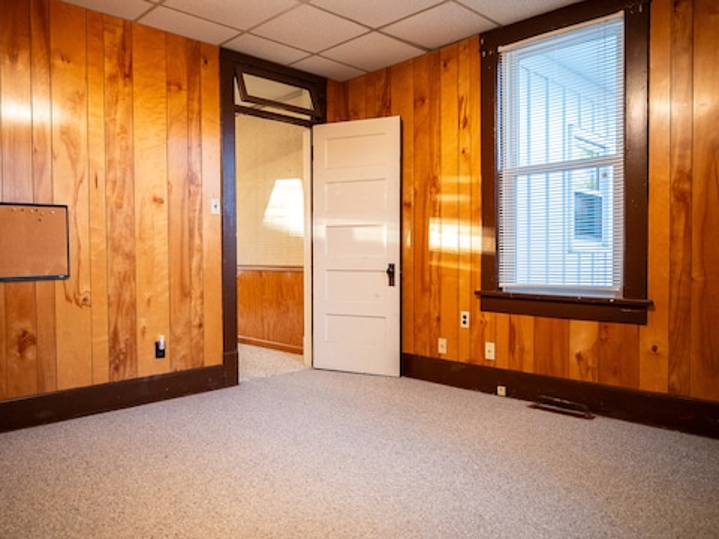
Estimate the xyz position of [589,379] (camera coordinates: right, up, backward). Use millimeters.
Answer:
(1522, -730, -3423)

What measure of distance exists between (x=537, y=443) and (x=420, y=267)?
1899 millimetres

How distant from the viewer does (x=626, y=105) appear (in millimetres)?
3202

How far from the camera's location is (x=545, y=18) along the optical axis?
3.54 metres

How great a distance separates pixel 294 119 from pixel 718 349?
3591mm

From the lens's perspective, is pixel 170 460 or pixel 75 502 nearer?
pixel 75 502

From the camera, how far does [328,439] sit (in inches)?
114

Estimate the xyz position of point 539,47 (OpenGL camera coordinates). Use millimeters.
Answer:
(1264, 1561, -3613)

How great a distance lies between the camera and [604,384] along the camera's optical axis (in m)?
3.35

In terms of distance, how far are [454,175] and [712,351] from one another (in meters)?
2.09

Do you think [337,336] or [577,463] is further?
[337,336]

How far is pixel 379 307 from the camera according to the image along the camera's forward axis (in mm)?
4475

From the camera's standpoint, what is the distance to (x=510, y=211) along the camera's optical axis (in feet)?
12.4

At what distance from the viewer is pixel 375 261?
4490 millimetres

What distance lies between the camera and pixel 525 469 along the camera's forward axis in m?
2.48

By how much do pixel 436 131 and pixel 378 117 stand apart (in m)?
0.67

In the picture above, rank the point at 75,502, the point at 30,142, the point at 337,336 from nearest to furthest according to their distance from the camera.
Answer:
the point at 75,502, the point at 30,142, the point at 337,336

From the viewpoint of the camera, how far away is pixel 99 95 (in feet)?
11.2

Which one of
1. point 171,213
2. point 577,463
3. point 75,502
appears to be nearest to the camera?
point 75,502

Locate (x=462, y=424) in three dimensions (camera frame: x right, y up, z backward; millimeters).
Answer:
(632, -957, -3169)

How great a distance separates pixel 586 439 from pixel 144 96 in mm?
3653

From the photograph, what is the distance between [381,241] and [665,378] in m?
2.31

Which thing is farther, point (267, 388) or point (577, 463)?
point (267, 388)
